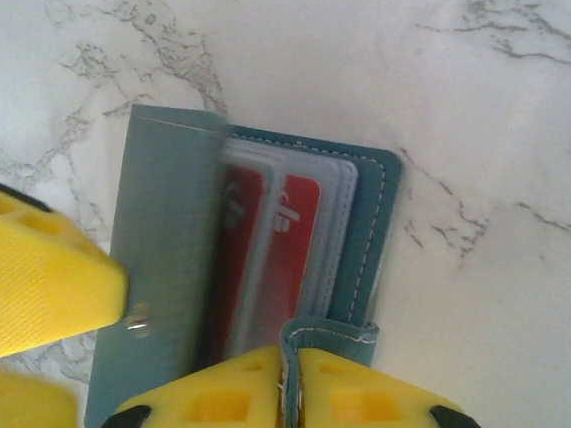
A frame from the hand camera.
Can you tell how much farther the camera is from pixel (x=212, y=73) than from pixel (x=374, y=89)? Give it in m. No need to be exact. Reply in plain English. Looks like 0.03 m.
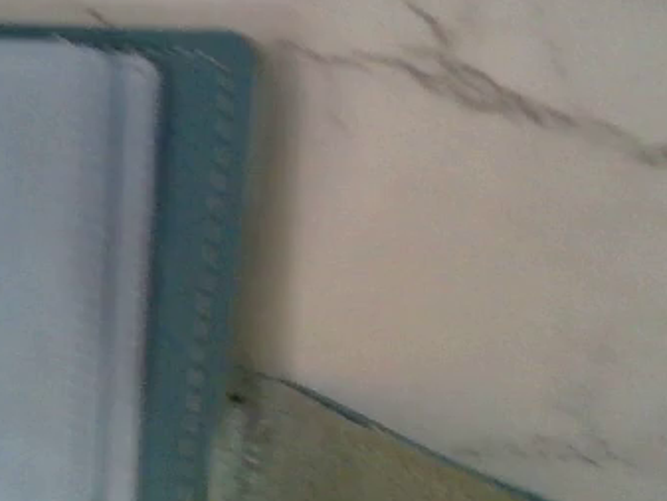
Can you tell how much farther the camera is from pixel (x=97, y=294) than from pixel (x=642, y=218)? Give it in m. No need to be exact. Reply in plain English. Looks like 0.02 m.
